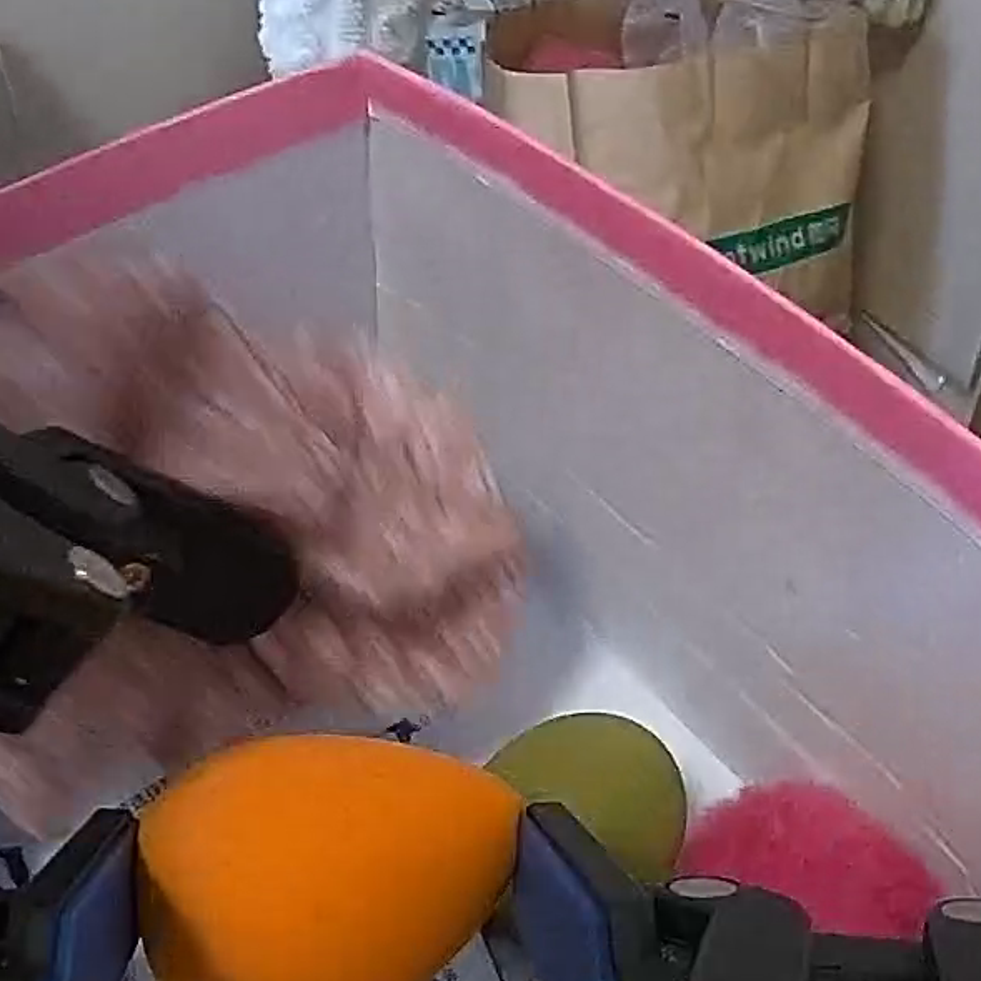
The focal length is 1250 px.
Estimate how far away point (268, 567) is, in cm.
16.6
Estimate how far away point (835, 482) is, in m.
0.179
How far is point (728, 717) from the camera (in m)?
0.231
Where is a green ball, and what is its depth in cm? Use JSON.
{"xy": [603, 768], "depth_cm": 20.2}
